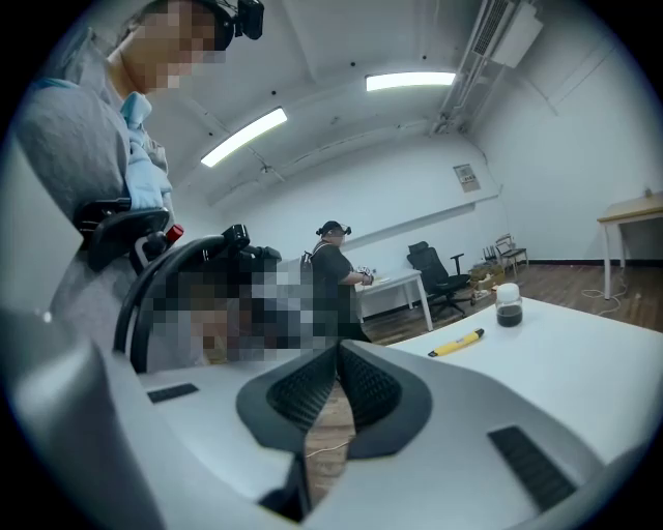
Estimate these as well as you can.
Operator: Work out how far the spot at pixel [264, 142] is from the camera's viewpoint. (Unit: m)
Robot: Its depth is about 1.92m.
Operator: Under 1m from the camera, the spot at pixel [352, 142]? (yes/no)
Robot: No
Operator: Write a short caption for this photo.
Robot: A gripper's view of a bright workspace with people at work.
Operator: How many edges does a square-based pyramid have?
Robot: Eight edges
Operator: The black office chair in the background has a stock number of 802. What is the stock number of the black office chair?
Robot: 802
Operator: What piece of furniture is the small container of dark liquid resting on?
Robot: It is on the white table.
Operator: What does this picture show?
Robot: A fisheye view past a gripper's dark jaws shows a white-walled room with people wearing head-mounted gear, white tables, chairs and a wooden floor.
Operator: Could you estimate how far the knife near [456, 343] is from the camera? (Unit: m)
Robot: Around 0.32m.
